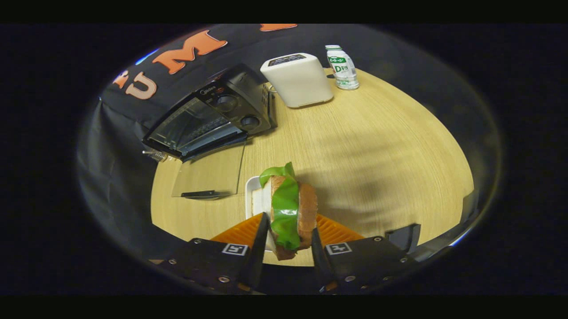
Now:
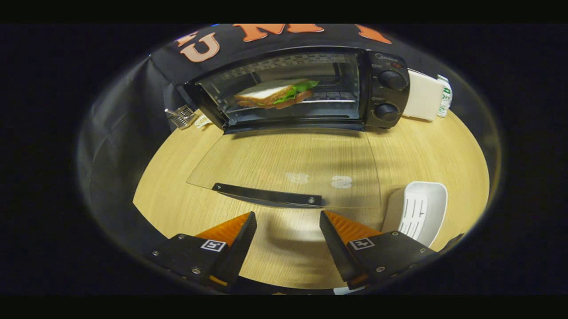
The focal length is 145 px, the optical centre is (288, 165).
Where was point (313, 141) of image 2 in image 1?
[225, 155]
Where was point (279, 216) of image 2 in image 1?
[215, 208]
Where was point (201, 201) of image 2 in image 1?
[182, 209]
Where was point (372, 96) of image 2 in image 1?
[230, 118]
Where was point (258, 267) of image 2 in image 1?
hidden
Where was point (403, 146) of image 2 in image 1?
[288, 138]
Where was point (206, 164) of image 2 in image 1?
[180, 185]
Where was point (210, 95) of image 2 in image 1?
[161, 142]
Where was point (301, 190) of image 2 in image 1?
[222, 190]
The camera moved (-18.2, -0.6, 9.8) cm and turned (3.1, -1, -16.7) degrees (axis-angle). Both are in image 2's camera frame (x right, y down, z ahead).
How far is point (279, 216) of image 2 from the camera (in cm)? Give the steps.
Match in image 1: (215, 208)
Lens distortion: too large to triangulate
Estimated depth ~ 19.7 cm
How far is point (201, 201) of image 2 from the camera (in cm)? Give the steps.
Match in image 1: (182, 209)
Lens distortion: too large to triangulate
Estimated depth ~ 24.3 cm
